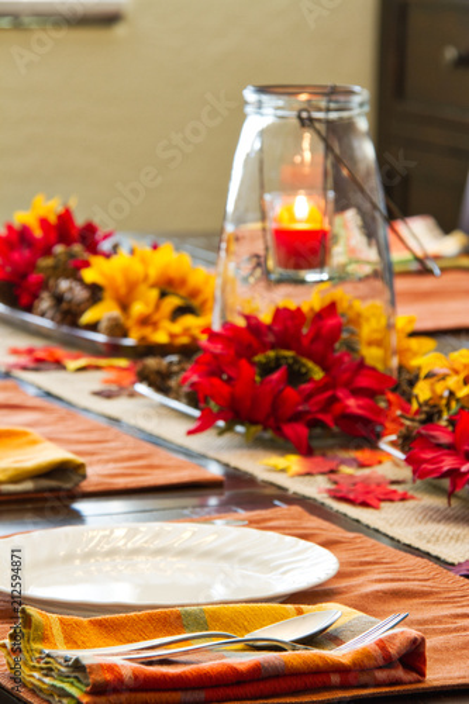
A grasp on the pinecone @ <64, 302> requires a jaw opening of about 0.06 m.
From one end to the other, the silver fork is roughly 0.19 m.
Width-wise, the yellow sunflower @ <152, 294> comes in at 0.13 m.
